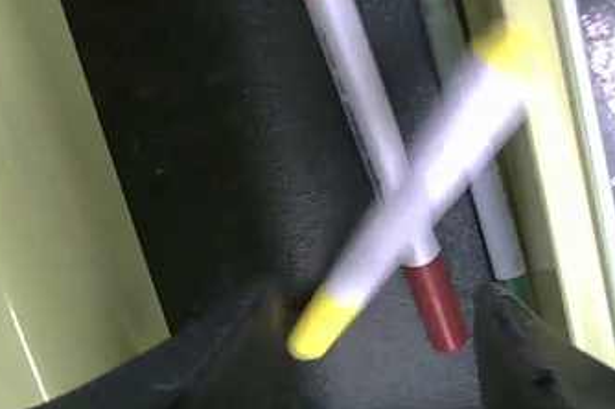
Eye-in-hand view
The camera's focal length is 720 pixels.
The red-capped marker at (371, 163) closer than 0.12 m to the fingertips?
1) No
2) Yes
2)
